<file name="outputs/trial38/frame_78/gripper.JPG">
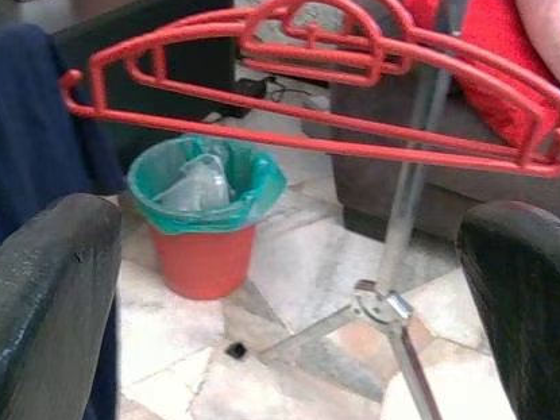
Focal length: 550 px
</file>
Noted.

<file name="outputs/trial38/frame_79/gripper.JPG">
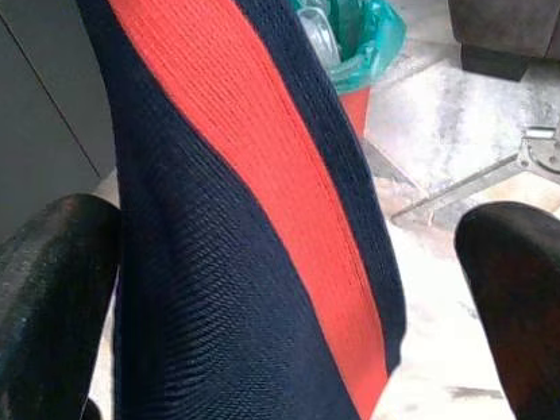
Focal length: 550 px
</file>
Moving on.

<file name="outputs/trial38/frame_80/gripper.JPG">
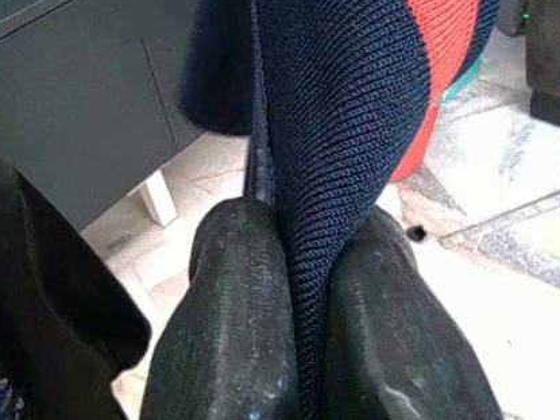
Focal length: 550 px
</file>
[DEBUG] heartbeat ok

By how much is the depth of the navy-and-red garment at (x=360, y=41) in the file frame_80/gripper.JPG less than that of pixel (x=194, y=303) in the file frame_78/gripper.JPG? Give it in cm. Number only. 100.2
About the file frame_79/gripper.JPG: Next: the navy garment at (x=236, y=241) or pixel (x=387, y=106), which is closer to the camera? navy garment at (x=236, y=241)
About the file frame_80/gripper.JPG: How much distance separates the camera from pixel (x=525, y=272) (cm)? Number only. 91.0
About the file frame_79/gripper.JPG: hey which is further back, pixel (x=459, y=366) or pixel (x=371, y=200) pixel (x=459, y=366)
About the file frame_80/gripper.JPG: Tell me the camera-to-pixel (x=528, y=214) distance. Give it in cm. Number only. 83.9
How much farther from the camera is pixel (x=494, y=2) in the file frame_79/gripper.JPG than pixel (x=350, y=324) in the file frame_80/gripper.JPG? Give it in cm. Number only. 85.8
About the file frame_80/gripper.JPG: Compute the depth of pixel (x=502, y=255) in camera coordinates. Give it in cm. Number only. 93.1
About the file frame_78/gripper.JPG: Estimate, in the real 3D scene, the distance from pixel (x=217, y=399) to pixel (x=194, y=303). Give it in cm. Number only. 21.1
